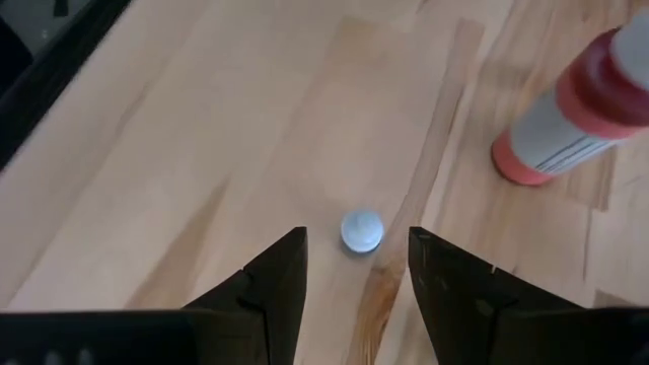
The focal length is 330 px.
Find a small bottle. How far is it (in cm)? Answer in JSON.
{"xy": [591, 112], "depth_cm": 11.2}
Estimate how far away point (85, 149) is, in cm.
18.7
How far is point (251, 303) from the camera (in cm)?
6.0
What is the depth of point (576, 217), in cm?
16.7
